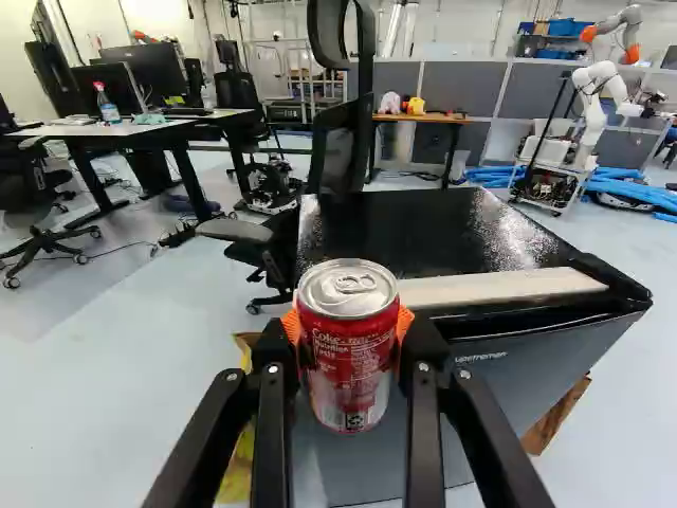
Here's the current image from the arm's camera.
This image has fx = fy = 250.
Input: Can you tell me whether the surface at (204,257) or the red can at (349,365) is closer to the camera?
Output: The closer one is the red can at (349,365).
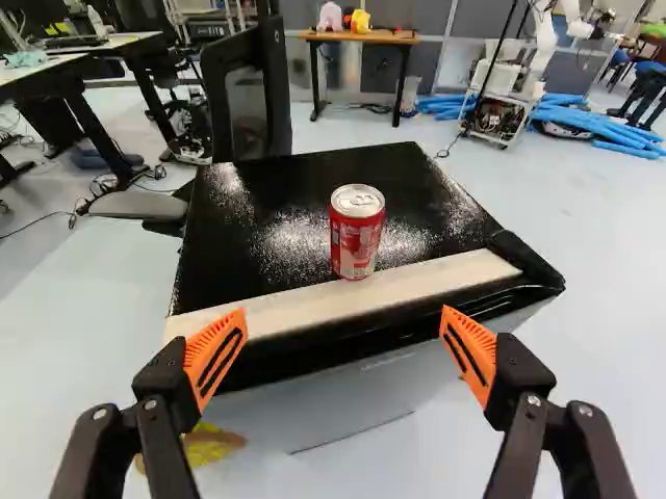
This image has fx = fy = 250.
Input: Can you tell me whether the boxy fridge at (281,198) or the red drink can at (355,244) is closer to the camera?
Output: The closer one is the red drink can.
